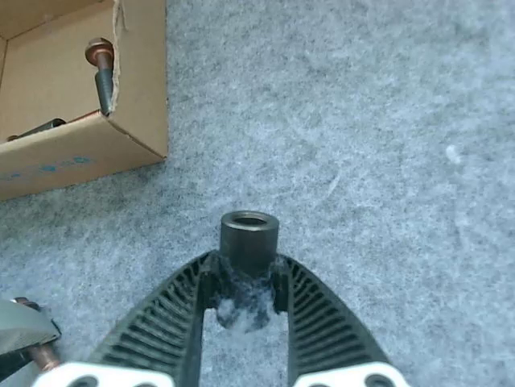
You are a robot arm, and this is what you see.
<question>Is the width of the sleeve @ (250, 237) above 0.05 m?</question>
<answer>nope</answer>
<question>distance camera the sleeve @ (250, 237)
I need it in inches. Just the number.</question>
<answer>4.2</answer>
